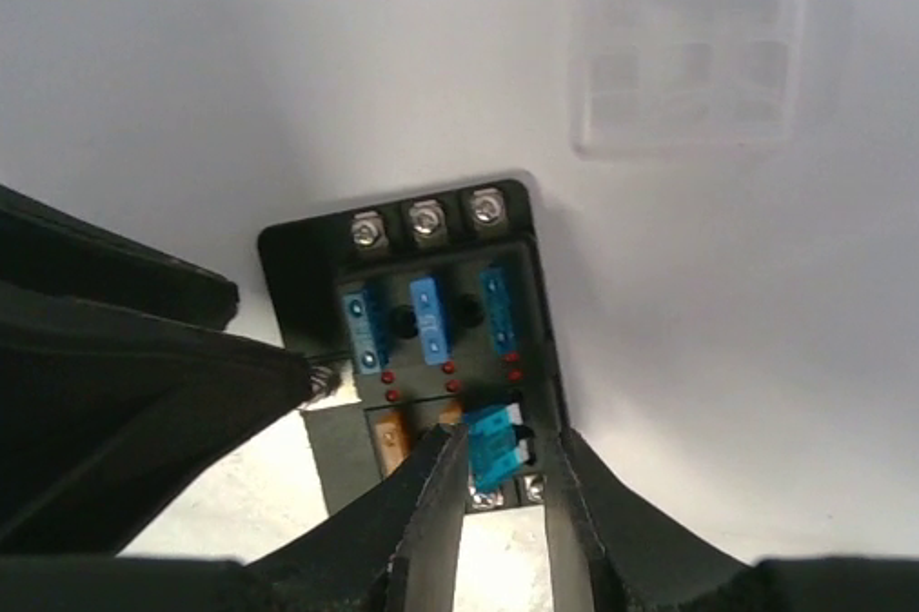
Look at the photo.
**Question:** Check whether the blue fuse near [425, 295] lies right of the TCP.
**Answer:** no

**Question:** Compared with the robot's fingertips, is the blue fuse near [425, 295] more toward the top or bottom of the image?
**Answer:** top

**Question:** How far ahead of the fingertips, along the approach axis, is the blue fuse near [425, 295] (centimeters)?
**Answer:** approximately 3.0 cm

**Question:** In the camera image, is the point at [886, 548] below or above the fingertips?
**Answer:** below

